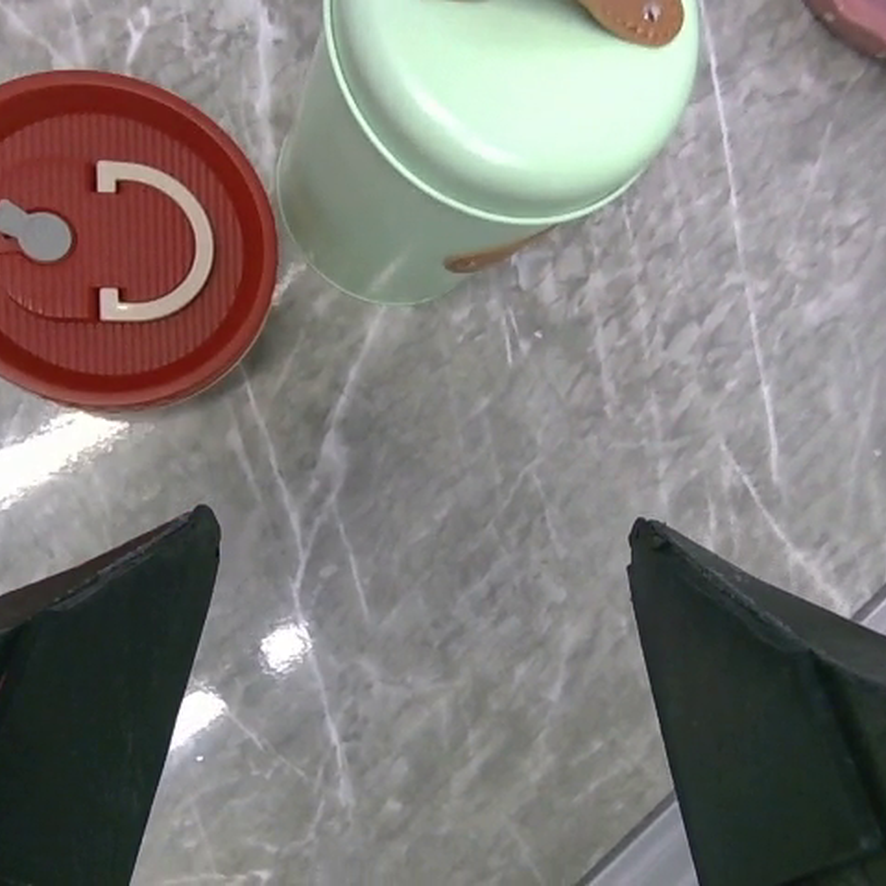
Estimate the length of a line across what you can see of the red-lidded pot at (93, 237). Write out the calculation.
Physical size ≈ 11.4 cm
Opposite edges: (19, 386), (167, 91)
Size in pixels = sqrt((167 - 19)^2 + (386 - 91)^2) = 330 px
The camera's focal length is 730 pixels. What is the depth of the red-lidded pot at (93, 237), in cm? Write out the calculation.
Depth = focal length * physical size / size in pixels = 730 * 11.4 / 330 = 25.2 cm
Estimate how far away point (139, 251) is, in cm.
24.9
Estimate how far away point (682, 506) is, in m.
0.401
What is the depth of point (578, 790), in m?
0.378
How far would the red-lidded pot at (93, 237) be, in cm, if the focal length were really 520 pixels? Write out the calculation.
Depth = focal length * physical size / size in pixels = 520 * 11.4 / 330 = 18.0 cm
